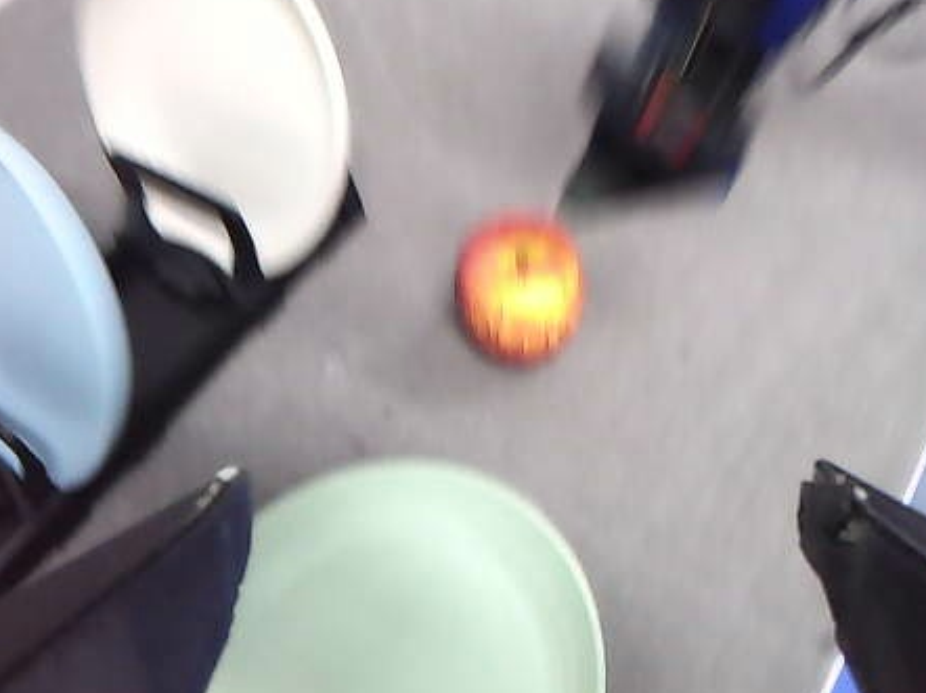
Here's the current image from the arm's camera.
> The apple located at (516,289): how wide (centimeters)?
7 cm.
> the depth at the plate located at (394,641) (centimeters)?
45 cm.
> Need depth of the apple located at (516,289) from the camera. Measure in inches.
19 in.
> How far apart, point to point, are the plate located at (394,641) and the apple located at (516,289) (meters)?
0.18 m.
